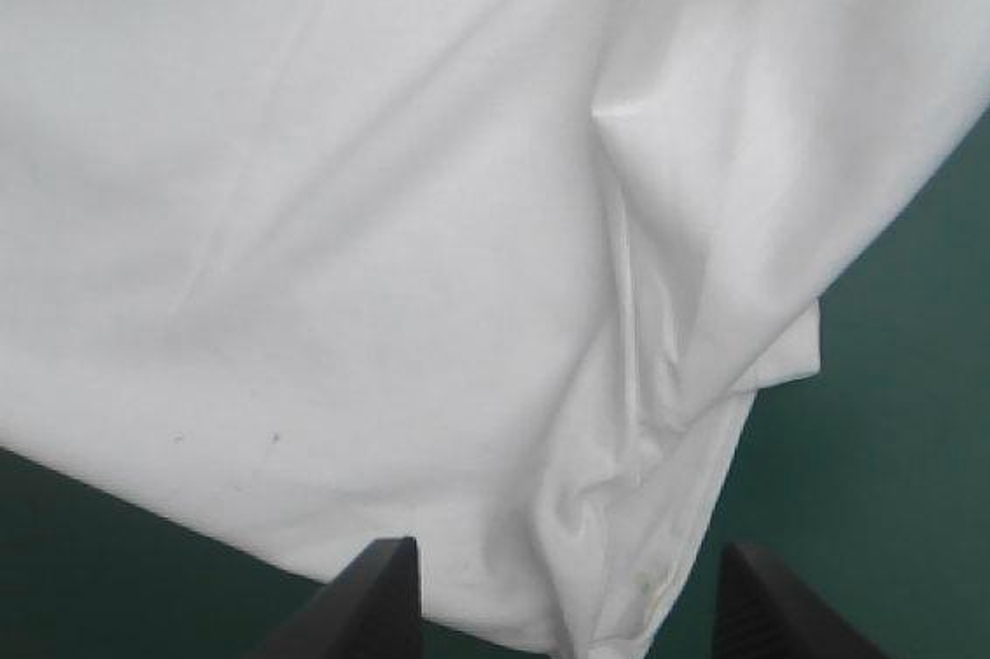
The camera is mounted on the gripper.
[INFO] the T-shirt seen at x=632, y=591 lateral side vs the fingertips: Right.
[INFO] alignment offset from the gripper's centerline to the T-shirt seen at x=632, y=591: 0.02 m to the right, 0.06 m down.
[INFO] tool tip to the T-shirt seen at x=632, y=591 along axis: 0.09 m.
